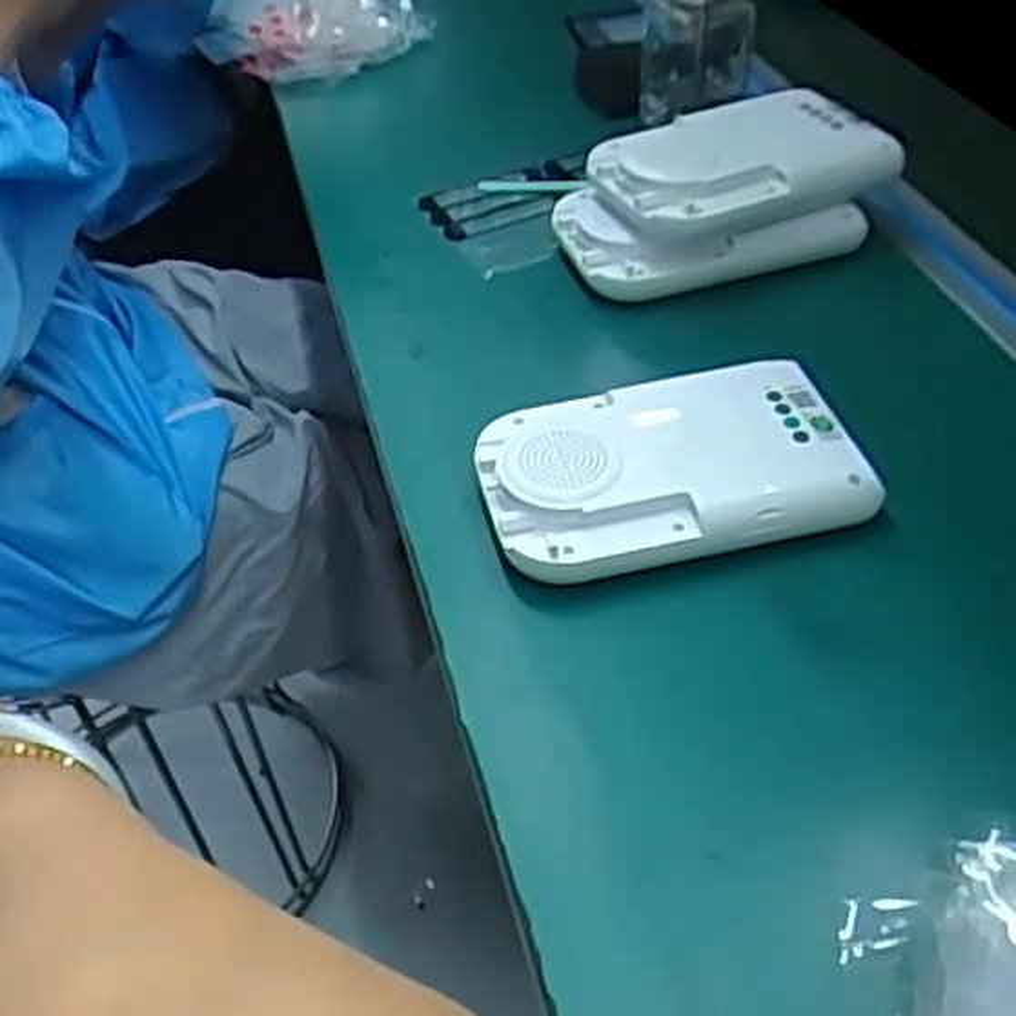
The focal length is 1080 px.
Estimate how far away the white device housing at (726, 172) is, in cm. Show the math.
Endpoints: (606, 205), (888, 132)
True size ≈ 15.4 cm
Apparent size = sqrt((888 - 606)^2 + (205 - 132)^2) = 291 px
Distance from the camera = focal length * true size / apparent size = 1080 * 15.4 / 291 = 57.2 cm
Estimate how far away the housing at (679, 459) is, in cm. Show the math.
Endpoints: (488, 515), (853, 438)
True size ≈ 15.4 cm
Apparent size = sqrt((853 - 488)^2 + (515 - 438)^2) = 373 px
Distance from the camera = focal length * true size / apparent size = 1080 * 15.4 / 373 = 44.6 cm
